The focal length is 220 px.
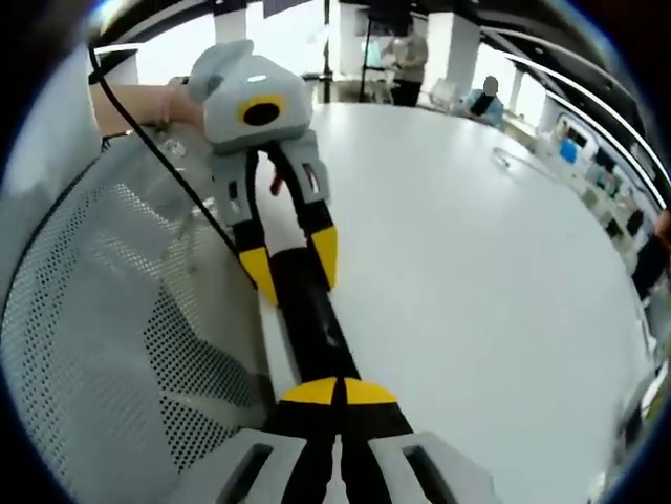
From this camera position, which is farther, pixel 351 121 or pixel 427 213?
pixel 351 121

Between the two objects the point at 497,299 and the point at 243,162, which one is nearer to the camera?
the point at 243,162

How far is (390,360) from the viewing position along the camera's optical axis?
0.152 m

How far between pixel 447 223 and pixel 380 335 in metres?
0.170

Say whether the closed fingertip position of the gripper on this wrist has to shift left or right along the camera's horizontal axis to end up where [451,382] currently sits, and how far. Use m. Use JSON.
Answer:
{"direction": "right", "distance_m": 0.077}

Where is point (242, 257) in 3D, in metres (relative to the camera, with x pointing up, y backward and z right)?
(0.010, -0.154, -0.070)

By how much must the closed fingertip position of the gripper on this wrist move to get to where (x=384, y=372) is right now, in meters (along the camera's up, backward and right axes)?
(-0.018, -0.019, 0.023)

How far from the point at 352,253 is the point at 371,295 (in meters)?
0.047

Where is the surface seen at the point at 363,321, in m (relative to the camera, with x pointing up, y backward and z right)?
(-0.040, -0.171, 0.021)

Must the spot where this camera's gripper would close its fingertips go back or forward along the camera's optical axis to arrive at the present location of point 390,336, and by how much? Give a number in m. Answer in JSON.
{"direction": "forward", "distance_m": 0.036}

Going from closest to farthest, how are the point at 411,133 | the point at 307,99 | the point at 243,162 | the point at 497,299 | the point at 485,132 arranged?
the point at 307,99
the point at 243,162
the point at 497,299
the point at 411,133
the point at 485,132

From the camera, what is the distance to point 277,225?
9.05 inches

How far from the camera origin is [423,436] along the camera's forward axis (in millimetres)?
49

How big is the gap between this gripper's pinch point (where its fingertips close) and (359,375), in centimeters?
1.5

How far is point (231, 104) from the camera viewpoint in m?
0.093

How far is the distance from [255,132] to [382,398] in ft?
0.531

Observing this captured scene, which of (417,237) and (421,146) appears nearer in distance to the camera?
(417,237)

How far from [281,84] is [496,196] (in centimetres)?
38.0

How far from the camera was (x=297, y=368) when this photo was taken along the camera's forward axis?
0.146 meters

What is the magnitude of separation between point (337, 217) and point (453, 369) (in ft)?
0.619

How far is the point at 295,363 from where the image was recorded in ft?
0.483

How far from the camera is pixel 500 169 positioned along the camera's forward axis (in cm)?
39.2

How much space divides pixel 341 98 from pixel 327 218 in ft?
7.671

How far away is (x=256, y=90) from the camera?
0.297ft

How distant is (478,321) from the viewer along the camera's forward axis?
17.0 cm

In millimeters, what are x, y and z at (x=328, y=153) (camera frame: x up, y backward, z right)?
(199, -339, -14)

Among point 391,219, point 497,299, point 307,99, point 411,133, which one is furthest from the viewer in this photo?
point 411,133
